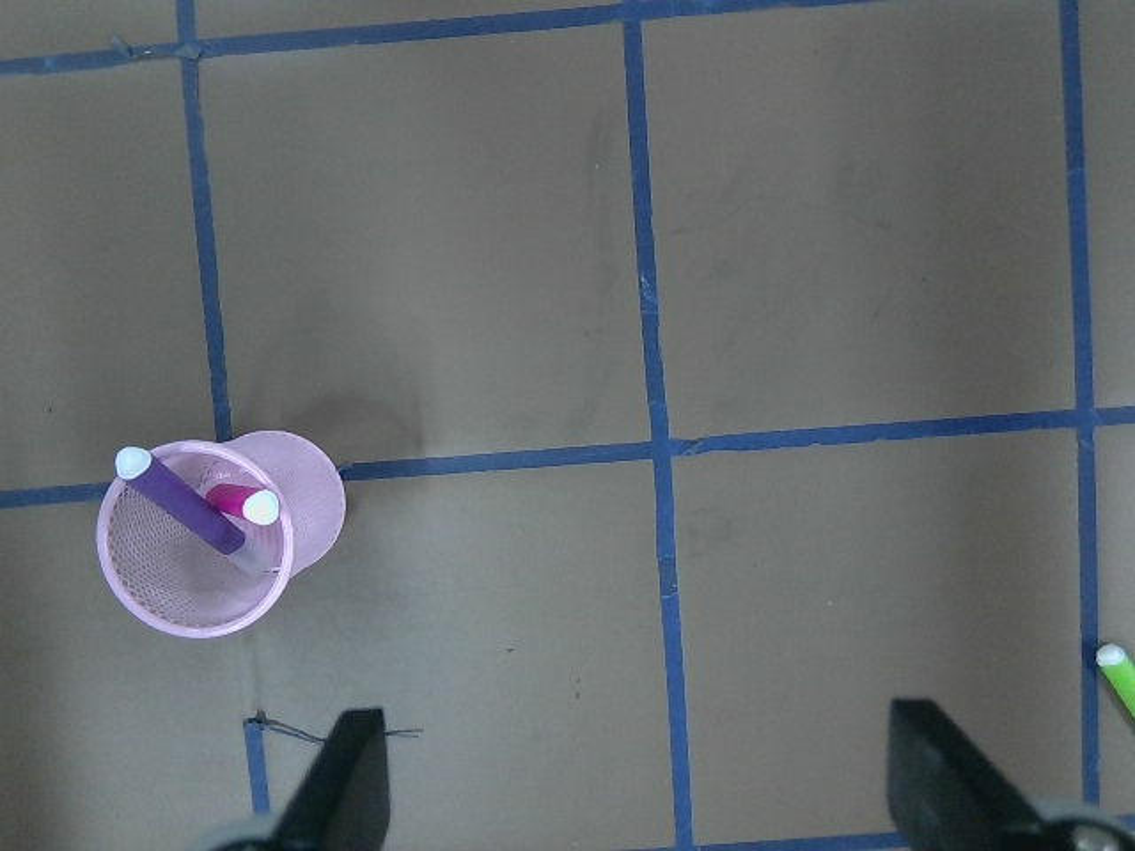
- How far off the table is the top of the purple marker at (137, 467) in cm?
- approx. 12 cm
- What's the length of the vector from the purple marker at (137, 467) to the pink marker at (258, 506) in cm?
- approx. 5 cm
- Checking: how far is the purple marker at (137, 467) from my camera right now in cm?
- approx. 35 cm
